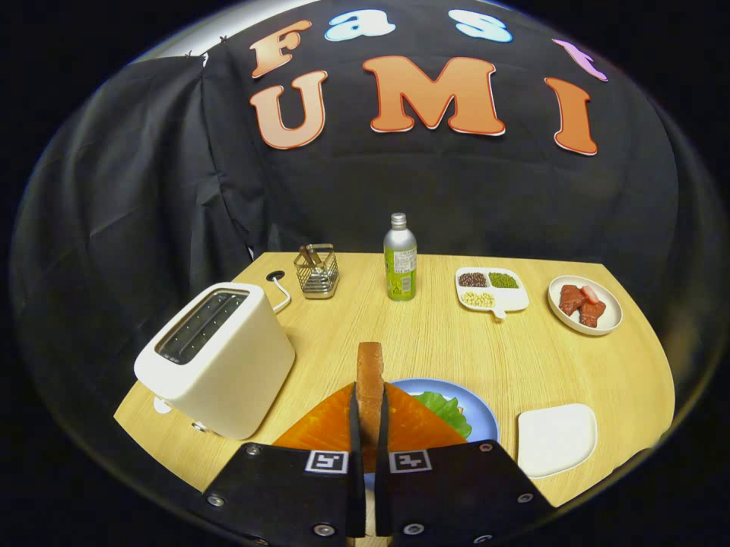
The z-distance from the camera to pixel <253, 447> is 2.3 inches.
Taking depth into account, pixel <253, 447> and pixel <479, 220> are 30.0 inches apart.
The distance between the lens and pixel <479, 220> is 26.4 inches.
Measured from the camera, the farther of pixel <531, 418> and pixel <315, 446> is pixel <531, 418>.
